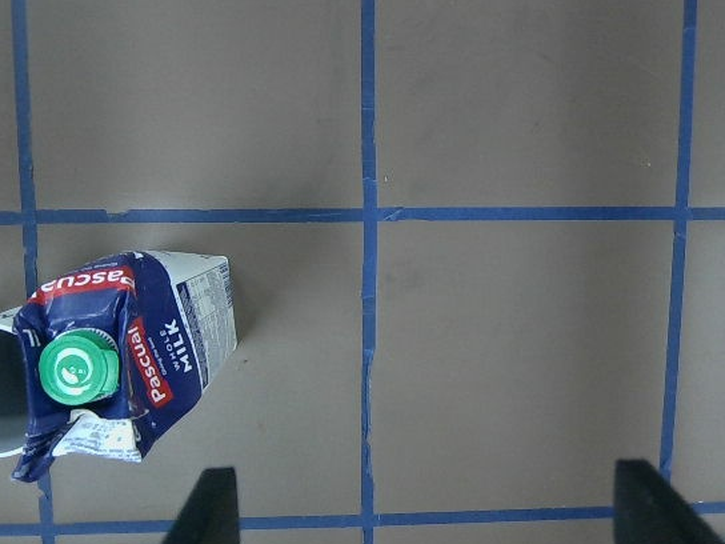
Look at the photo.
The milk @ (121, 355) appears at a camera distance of 27.7 cm.
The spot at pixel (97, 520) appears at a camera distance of 48.3 cm.
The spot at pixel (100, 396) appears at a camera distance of 27.3 cm.
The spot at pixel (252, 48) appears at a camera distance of 43.4 cm.
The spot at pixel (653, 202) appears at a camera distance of 46.0 cm.
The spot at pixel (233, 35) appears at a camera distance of 43.2 cm.
